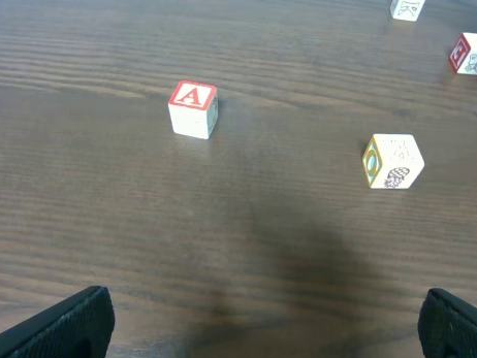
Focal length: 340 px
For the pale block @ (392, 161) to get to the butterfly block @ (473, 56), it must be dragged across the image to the right.
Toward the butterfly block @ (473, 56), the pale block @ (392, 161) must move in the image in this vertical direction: up.
